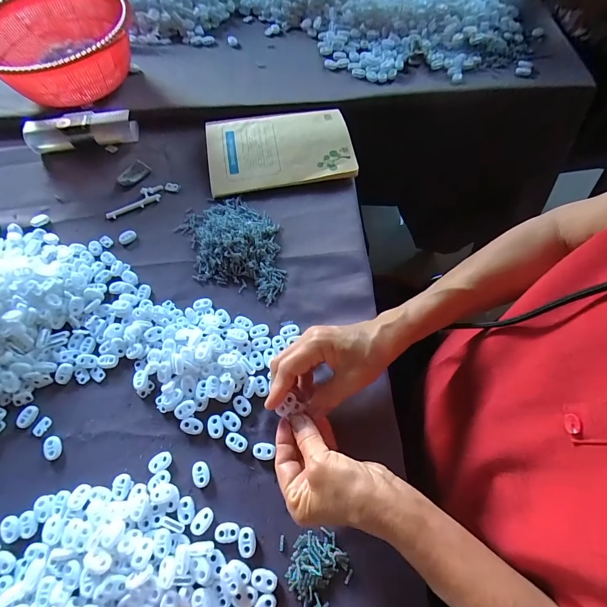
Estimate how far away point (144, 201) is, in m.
0.475
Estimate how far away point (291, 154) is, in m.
0.488
